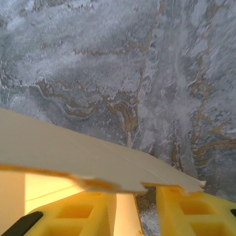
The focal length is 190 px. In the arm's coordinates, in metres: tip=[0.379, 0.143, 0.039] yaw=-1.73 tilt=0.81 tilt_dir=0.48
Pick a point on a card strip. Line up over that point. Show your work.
Card strip: pixel (126, 214)
Spot straight below the gripper: (157, 183)
Gap right in the picture ≈ -0.022 m
Gap up in the picture ≈ -0.020 m
Picture right, in the arm's axes = (cos(yaw), sin(yaw)) = (cos(-1.73), sin(-1.73)) = (-0.159, -0.987)
Picture up, in the arm's axes = (-sin(yaw), cos(yaw)) = (0.987, -0.159)
Move = gap right × picture right + gap up × picture up = -0.022 × (-0.159, -0.987) + (-0.020) × (0.987, -0.159) = (-0.016, 0.025) m
Goal = tip + move = (0.379, 0.143) + (-0.016, 0.025) = (0.363, 0.168) m
Length of the move = √((-0.016)² + 0.025²) = 0.030 m
Lined up to begin with (within 0.02 m)? 0.030 ≥ 0.02, so no
